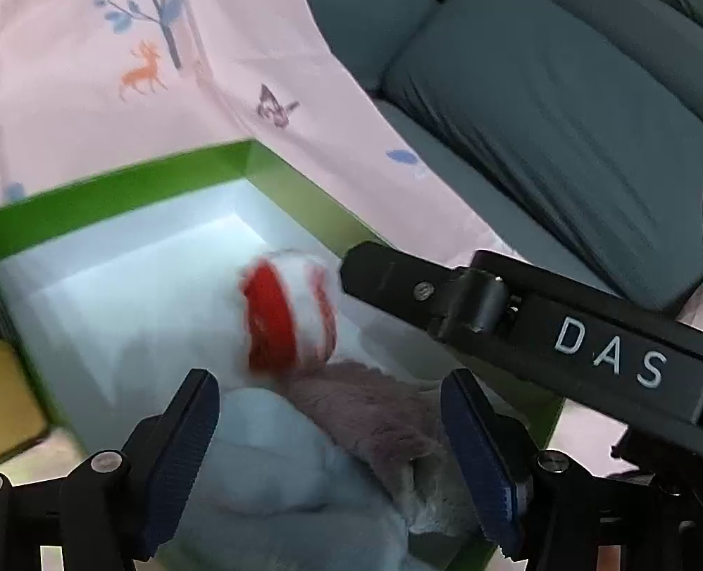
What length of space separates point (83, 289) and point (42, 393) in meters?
0.104

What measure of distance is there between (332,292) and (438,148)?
1.547 feet

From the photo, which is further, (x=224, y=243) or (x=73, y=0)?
(x=73, y=0)

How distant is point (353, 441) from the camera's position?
15.8 centimetres

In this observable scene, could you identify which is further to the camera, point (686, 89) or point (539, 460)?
point (686, 89)

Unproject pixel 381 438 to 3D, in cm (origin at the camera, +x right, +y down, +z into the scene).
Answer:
(1.1, 5.7, 15.5)

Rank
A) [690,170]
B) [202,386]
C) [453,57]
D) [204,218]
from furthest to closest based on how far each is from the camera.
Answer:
[453,57] > [690,170] > [204,218] > [202,386]

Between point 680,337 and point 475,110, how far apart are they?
0.664m

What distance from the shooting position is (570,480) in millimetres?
69

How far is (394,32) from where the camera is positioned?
28.72 inches

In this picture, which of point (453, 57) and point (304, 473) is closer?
point (304, 473)

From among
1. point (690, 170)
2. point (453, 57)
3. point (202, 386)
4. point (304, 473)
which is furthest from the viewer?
point (453, 57)

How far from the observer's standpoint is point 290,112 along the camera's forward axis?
1.569 feet

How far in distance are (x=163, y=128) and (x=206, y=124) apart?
0.154 feet

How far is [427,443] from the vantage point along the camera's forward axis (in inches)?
5.94

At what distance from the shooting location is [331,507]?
0.428ft

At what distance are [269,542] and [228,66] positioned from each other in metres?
0.486

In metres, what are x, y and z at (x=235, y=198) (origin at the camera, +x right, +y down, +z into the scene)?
(-0.088, -0.066, 0.320)

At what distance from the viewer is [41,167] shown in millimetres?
291

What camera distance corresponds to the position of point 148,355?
22.8 centimetres

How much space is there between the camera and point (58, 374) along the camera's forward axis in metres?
0.194

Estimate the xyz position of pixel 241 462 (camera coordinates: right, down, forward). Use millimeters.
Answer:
(-35, 59, 132)

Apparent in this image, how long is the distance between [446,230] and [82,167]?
0.374 meters
